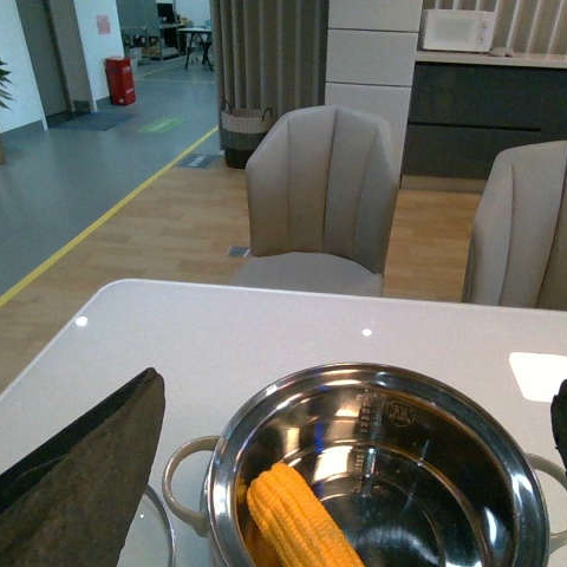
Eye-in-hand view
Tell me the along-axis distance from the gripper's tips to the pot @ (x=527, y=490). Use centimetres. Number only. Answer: 14.4
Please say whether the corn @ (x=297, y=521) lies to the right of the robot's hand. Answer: Nope.
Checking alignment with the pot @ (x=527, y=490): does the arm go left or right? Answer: right
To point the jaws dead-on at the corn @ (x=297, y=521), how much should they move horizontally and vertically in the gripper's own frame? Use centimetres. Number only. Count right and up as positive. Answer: [-2.0, -24.3]
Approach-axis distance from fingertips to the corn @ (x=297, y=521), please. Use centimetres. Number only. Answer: 13.2
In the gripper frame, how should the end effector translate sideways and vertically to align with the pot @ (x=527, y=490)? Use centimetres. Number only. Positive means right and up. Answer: [14.7, -22.6]
